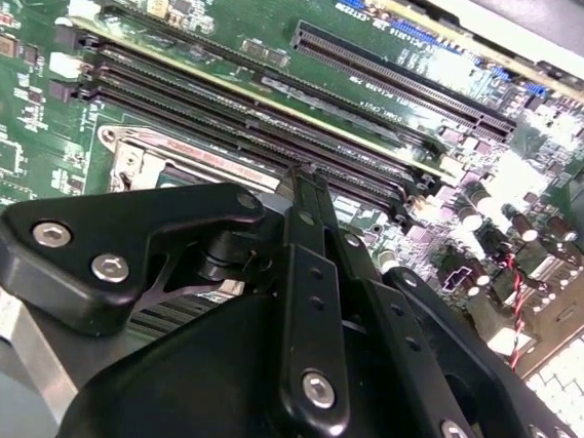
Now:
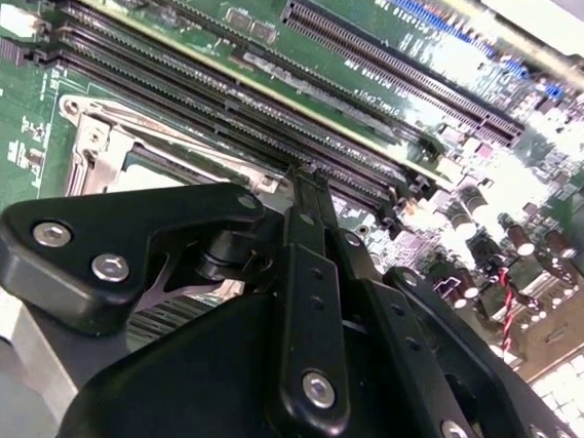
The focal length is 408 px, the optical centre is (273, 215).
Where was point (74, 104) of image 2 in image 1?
[111, 132]
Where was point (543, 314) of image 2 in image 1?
[552, 296]
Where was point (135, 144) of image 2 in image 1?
[167, 164]
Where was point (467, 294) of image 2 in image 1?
[479, 282]
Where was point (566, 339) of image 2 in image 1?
[575, 316]
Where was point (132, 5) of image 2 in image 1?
[164, 44]
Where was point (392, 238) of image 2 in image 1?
[405, 234]
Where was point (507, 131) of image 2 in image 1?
[501, 128]
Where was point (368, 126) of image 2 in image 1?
[375, 133]
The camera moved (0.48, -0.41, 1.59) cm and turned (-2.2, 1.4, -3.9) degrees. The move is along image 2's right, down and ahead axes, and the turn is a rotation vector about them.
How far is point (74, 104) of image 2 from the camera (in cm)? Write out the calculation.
In image 1: (111, 132)
Lens distortion: small
Without the rotation = (111, 132) rotated by (2.2, -1.4, 3.9) degrees = (104, 103)
Shift in x = 104 - 74 = 30 px
Pixels from centre = 104 - 273 = -169 px
Depth = (focal length * move right - pixels from centre * move ahead) / shift = (408 * 0.48 - (-169) * 1.59) / 30 = (195.84 - (-268.71)) / 30 = 464.55 / 30 = 15.5 cm
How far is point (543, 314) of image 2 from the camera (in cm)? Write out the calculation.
In image 1: (552, 296)
Lens distortion: small
Without the rotation = (552, 296) rotated by (2.2, -1.4, 3.9) degrees = (530, 297)
Shift in y = 297 - 314 = -17 px
Pixels from centre = 297 - 215 = 82 px
Depth = (focal length * move down - pixels from centre * move ahead) / shift = (408 * (-0.41) - 82 * 1.59) / (-17) = (-167.28 - 130.38) / (-17) = -297.66 / (-17) = 17.5 cm
